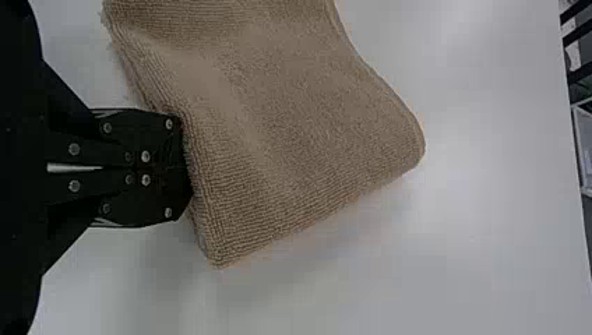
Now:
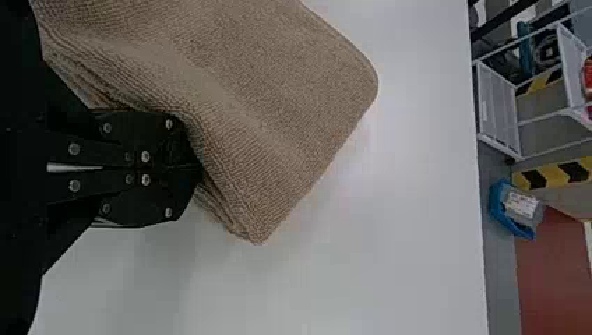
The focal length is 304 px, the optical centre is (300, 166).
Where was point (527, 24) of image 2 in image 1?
out of view
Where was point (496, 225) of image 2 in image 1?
out of view
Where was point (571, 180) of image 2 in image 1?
out of view
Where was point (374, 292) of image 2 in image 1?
out of view
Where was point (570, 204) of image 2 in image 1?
out of view
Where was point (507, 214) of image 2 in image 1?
out of view
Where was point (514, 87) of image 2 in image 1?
out of view
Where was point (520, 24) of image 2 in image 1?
out of view
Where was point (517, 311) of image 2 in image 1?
out of view
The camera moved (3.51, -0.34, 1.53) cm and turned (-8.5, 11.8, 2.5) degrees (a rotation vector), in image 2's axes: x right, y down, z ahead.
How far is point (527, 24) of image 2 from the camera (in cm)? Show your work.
In image 1: out of view, so can't triangulate
Depth by eye ≈ 216.7 cm
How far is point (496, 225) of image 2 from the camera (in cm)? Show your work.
In image 1: out of view, so can't triangulate
Depth by eye ≈ 168.9 cm
